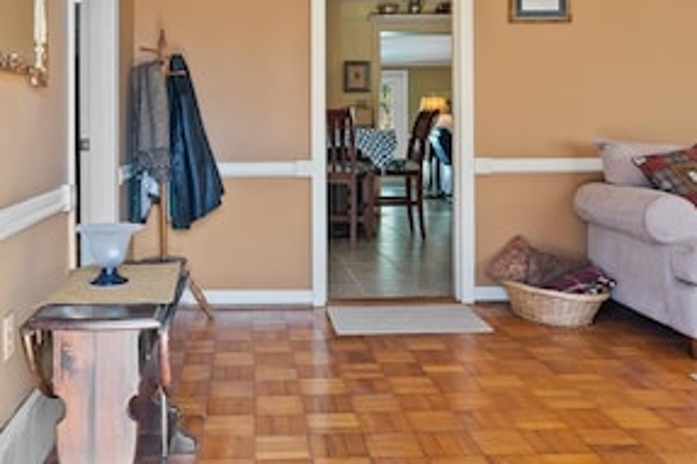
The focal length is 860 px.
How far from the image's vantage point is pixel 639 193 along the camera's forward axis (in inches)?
167

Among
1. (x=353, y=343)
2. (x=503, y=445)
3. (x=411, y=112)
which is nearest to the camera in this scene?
(x=503, y=445)

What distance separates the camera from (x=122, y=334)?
2.06 metres

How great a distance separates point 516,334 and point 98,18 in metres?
2.49

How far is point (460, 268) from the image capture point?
196 inches

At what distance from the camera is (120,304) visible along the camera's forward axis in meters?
2.13

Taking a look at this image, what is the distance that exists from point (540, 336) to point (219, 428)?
6.25 ft

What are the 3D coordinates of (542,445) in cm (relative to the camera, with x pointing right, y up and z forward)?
(61, -67, 295)

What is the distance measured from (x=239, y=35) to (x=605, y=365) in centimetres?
245

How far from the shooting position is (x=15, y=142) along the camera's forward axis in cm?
231

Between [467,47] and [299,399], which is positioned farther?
[467,47]

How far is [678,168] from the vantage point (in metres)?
4.34

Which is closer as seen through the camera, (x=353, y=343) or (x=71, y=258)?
(x=71, y=258)

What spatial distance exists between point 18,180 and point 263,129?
243 centimetres

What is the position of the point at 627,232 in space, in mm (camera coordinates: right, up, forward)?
(1327, 16, 4325)

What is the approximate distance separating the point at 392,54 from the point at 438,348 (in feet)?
29.3

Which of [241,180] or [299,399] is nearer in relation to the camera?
[299,399]

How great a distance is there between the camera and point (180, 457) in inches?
109

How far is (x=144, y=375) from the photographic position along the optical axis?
2.37m

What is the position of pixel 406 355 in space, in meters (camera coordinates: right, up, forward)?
(0.24, -0.53, 3.94)

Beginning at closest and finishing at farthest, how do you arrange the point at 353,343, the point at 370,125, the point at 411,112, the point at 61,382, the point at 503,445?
the point at 61,382, the point at 503,445, the point at 353,343, the point at 370,125, the point at 411,112

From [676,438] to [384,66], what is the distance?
11.1 m

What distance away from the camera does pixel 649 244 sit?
13.9 feet
